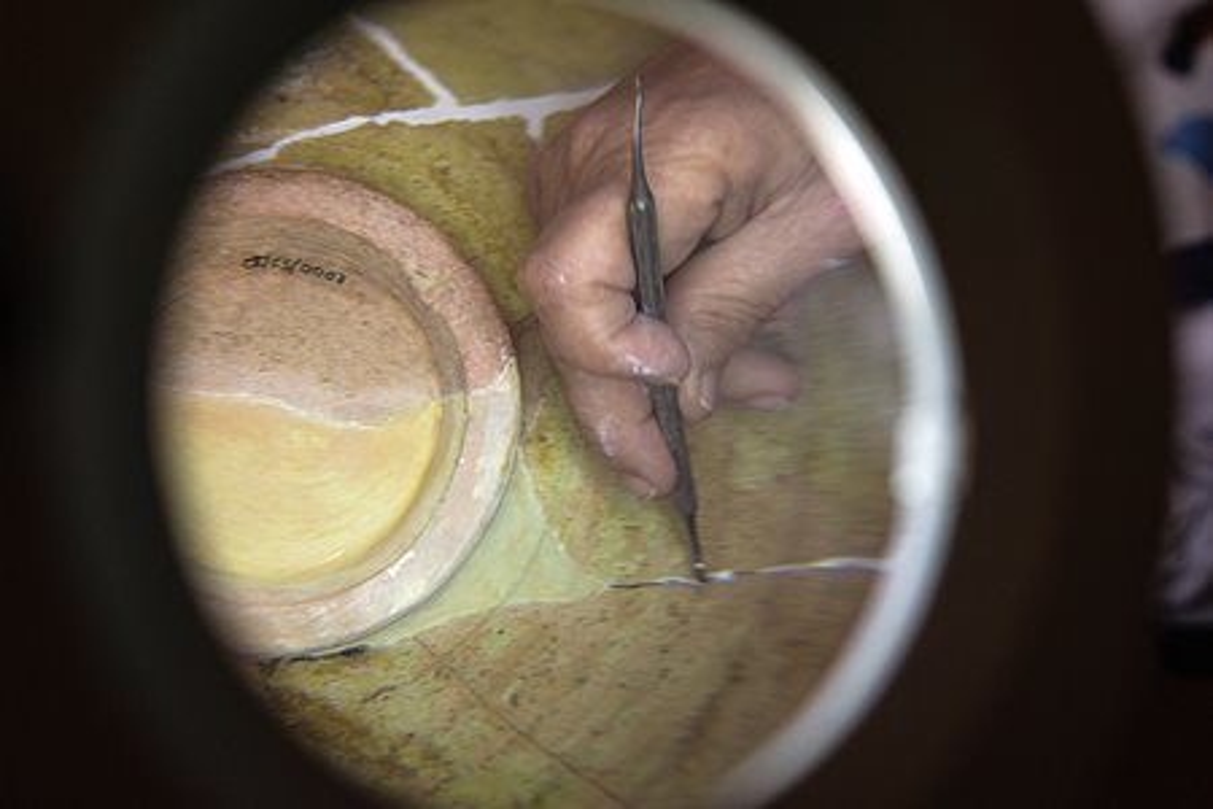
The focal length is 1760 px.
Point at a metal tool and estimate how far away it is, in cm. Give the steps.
Pixel: (656, 308)
Edge pixels: (640, 82), (699, 578)
Size in the image = sqrt((699 - 640)**2 + (578 - 82)**2) = 499 px
Actual size ~ 15.5 cm
Depth = focal length * actual size / size in the image = 1760 * 15.5 / 499 = 54.7 cm
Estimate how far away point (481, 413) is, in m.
0.65
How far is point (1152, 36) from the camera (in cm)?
56.9
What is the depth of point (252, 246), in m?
0.64
